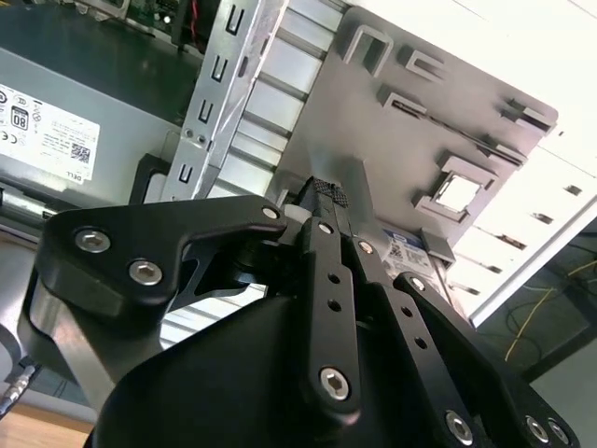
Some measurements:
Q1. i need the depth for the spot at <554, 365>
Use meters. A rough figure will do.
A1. Around 1.69 m

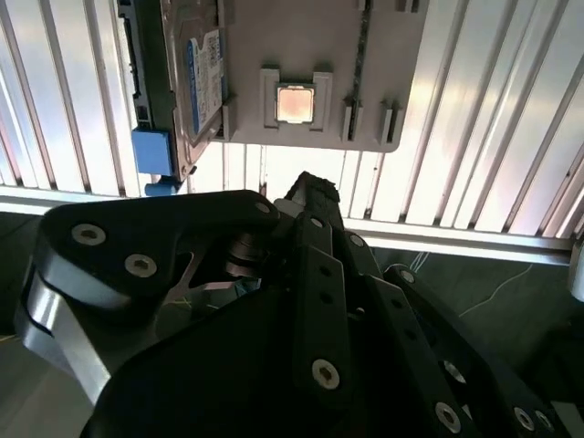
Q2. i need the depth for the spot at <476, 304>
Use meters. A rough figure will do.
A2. Around 1.59 m

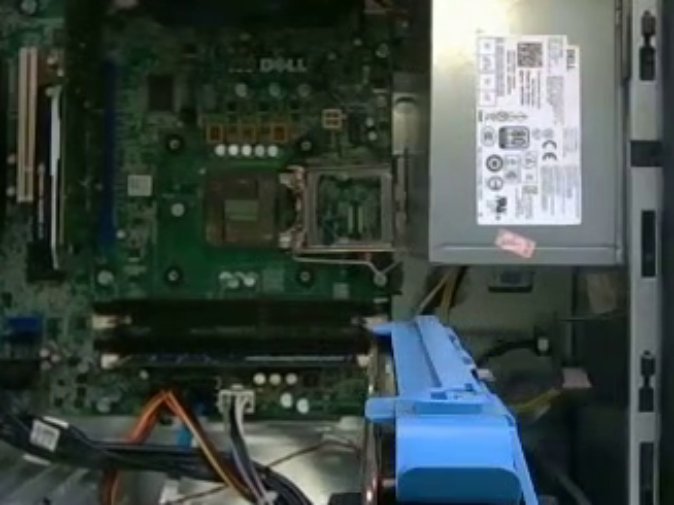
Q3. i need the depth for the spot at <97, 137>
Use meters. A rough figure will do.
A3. Around 0.45 m

